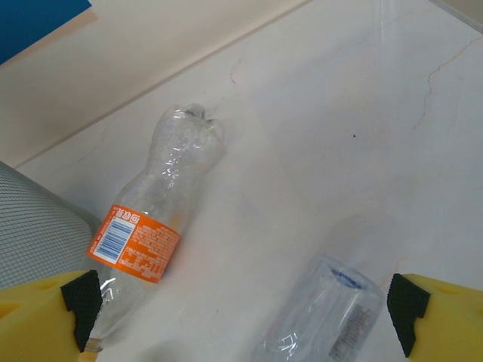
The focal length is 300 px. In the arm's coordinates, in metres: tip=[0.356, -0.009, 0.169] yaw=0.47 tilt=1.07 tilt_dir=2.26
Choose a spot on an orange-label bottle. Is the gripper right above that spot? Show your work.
Orange-label bottle: pixel (150, 221)
Where the gripper would land: (321, 332)
Error right in the image ~ -0.126 m
Error up in the image ~ 0.084 m
Image right, in the arm's axes = (cos(yaw), sin(yaw)) = (cos(0.47), sin(0.47)) = (0.892, 0.453)
Image up, in the arm's axes = (-sin(yaw), cos(yaw)) = (-0.453, 0.892)
Move = error right * image right + error up * image up = -0.126 * (0.892, 0.453) + 0.084 * (-0.453, 0.892) = (-0.150, 0.018) m
New position = tip + move = (0.356, -0.009) + (-0.150, 0.018) = (0.206, 0.009) m
Distance to move = sqrt((-0.150)**2 + 0.018**2) = 0.151 m
Lined up (within 0.02 m)? 0.151 >= 0.02, so no
